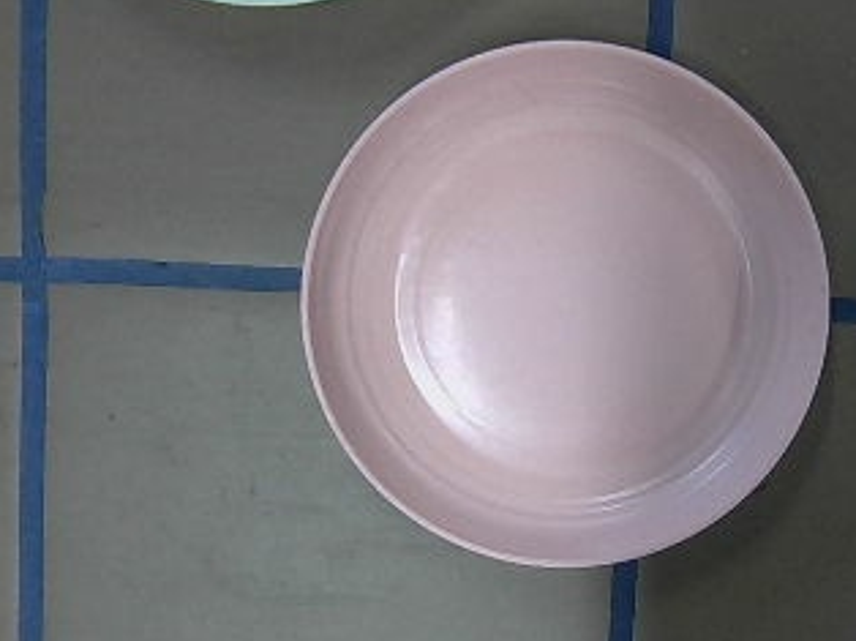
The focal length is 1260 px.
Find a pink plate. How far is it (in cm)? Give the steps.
Pixel: (568, 301)
Opposite edges: (303, 304), (827, 304)
Size in the image = 827 - 303 = 524 px
Actual size ≈ 19.9 cm
Depth = focal length · actual size / size in the image = 1260 · 19.9 / 524 = 47.9 cm
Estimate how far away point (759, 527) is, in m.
0.512
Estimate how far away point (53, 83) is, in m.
0.491
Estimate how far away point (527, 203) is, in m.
0.494
